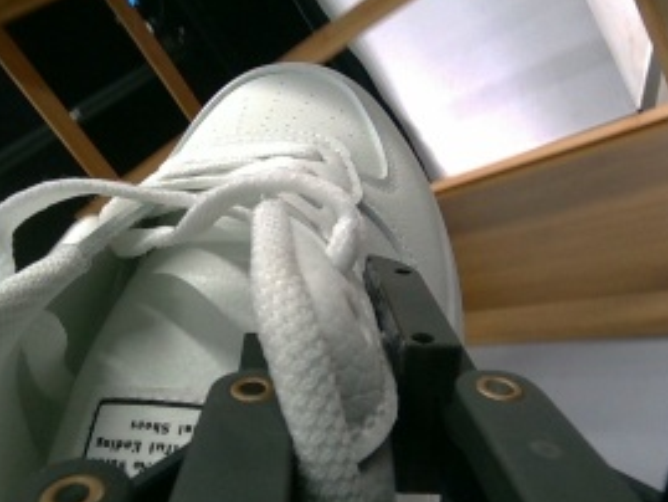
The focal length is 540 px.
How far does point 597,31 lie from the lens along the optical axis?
66.33 inches

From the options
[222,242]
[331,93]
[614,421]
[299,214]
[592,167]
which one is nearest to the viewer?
[299,214]

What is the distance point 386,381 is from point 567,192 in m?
0.355

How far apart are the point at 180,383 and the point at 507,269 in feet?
0.934

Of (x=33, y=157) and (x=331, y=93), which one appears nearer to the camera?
(x=331, y=93)

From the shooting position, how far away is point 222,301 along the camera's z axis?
0.130 meters

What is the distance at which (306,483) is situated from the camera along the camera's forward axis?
64mm

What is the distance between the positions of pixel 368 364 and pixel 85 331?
0.084 meters

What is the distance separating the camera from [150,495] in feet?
0.212

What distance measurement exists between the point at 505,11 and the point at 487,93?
0.265m

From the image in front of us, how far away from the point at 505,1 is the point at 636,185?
158.6cm

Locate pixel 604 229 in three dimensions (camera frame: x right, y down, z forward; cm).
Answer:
(16.1, -1.2, 33.5)

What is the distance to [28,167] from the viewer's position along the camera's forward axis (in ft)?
4.042

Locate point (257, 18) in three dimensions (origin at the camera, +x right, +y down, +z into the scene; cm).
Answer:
(-23.0, -68.2, 159.5)

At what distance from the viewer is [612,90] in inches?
69.47

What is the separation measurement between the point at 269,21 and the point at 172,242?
1594mm

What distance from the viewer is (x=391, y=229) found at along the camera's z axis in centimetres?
16.2

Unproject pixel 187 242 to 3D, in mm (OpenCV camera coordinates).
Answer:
(-41, -2, 148)

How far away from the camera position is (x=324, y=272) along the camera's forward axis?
0.094 meters

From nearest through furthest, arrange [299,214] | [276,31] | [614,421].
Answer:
[299,214] → [614,421] → [276,31]

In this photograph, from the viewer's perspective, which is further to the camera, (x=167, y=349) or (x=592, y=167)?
(x=592, y=167)

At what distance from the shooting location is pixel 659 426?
8.60 inches

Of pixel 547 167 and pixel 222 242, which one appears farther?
pixel 547 167
